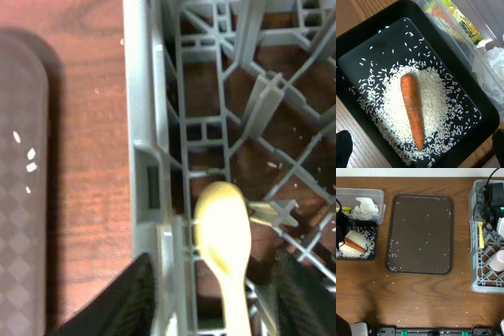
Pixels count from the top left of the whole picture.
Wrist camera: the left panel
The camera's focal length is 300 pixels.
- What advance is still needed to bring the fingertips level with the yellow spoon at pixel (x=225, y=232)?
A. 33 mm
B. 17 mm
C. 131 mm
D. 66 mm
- D
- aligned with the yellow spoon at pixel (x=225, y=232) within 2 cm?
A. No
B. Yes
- A
